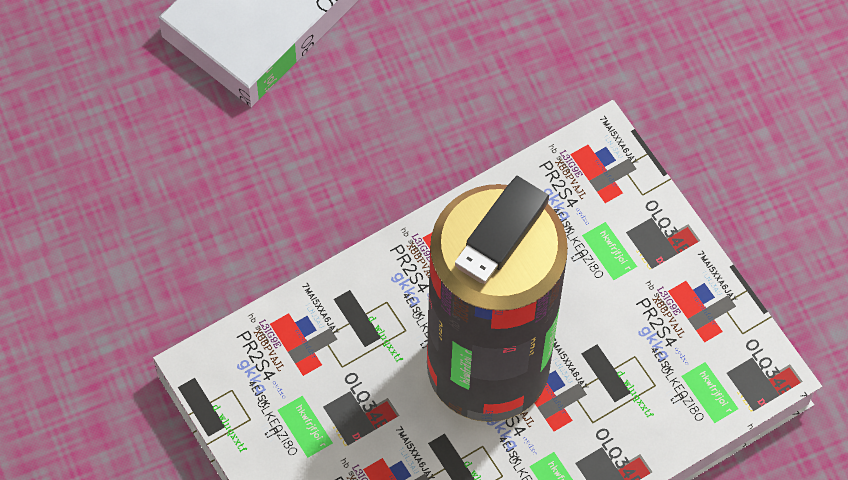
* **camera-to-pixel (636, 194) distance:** 113.3 cm.
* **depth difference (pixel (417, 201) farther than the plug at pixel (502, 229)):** 18.7 cm.
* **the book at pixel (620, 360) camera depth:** 110.0 cm.
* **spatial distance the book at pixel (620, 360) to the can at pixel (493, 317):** 13.9 cm.
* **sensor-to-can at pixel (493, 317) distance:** 97.6 cm.
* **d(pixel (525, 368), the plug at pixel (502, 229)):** 8.8 cm.
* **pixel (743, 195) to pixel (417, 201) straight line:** 14.9 cm.
